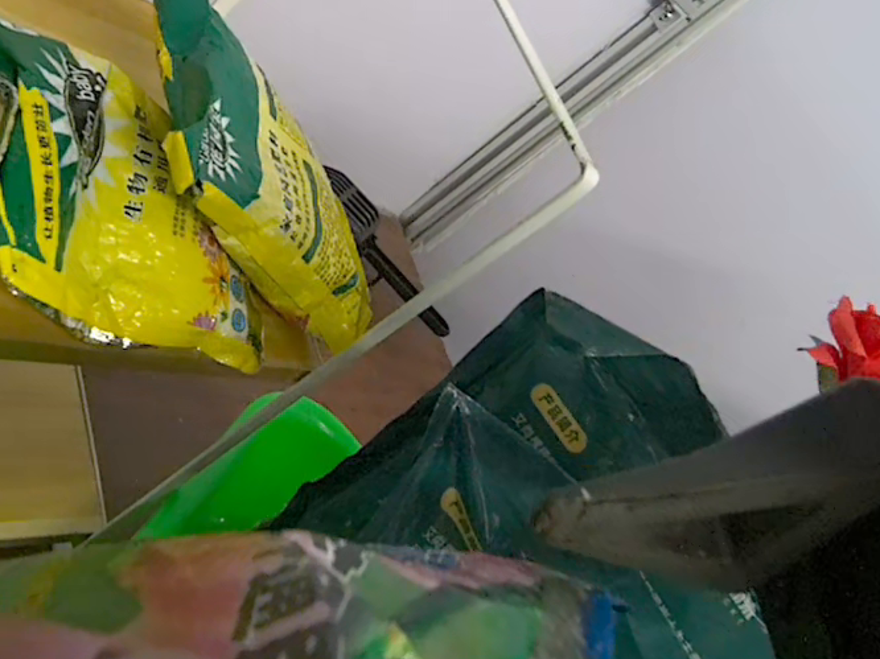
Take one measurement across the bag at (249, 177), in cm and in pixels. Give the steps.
Real span ≈ 15.1 cm
Opposite edges: (158, 35), (354, 341)
Span in pixels = √((354 - 158)² + (341 - 35)²) = 363 px
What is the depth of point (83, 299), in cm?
29.1
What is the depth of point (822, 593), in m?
0.192
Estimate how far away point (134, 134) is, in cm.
32.6
